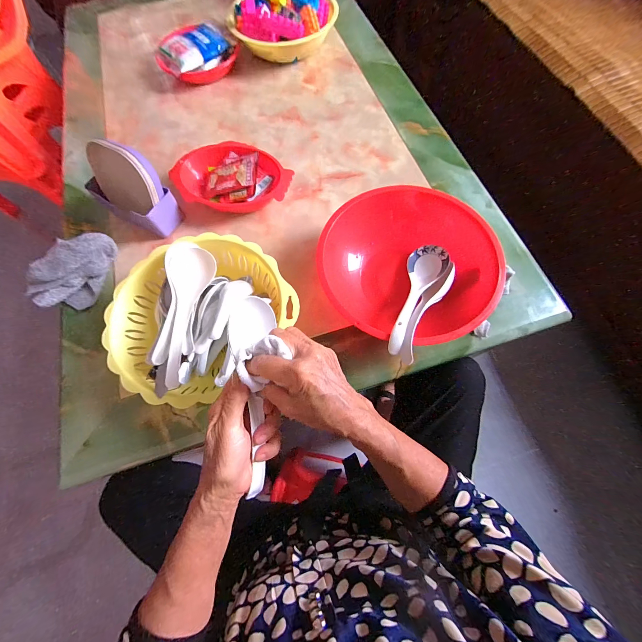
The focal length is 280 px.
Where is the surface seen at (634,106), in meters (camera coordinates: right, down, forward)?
(0.714, -0.490, 0.639)

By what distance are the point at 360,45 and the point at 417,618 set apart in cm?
102.4

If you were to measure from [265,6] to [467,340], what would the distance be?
2.641ft

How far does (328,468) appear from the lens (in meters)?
0.625

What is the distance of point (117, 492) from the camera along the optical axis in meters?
0.467

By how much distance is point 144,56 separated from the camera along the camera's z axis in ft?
2.340

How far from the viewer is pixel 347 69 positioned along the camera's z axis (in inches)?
25.93

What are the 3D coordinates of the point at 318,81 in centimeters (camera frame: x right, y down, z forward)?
(-0.6, -55.4, 65.0)

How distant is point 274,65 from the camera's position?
67.1 cm

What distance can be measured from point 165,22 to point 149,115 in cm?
39.0

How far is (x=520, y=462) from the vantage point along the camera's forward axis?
31.50 inches

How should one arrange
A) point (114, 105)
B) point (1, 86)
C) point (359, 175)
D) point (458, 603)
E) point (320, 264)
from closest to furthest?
point (458, 603) < point (320, 264) < point (359, 175) < point (114, 105) < point (1, 86)

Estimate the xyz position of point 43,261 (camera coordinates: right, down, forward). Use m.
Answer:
(-0.433, -0.093, 0.438)

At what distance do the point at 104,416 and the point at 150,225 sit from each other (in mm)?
312

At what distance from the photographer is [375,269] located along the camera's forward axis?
1.523ft

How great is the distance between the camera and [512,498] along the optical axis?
0.819 metres

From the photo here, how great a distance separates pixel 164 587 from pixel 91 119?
908 millimetres

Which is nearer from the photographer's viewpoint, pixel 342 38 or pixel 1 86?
pixel 342 38

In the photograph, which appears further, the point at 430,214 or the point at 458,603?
the point at 430,214

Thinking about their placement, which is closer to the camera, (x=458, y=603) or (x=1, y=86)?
(x=458, y=603)

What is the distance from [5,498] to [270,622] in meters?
1.326

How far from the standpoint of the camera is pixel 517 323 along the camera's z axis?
43.2cm

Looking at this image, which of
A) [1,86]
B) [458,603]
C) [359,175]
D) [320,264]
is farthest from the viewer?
[1,86]
